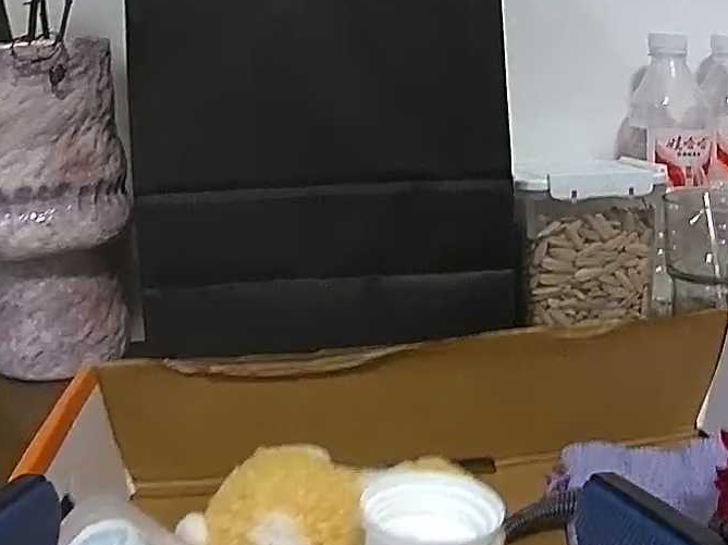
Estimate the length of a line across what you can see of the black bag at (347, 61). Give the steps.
Real size ≈ 25.1 cm
Edge pixels: (128, 77), (503, 50)
Size in the image = sqrt((503 - 128)^2 + (77 - 50)^2) = 376 px
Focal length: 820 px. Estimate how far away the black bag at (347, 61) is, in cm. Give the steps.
Distance from the camera = focal length * real size / size in the image = 820 * 25.1 / 376 = 54.7 cm
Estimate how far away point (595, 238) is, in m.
0.55
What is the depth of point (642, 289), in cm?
56.1
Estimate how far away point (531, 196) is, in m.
0.54
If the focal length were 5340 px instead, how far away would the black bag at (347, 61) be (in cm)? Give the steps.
Distance from the camera = focal length * real size / size in the image = 5340 * 25.1 / 376 = 356.5 cm
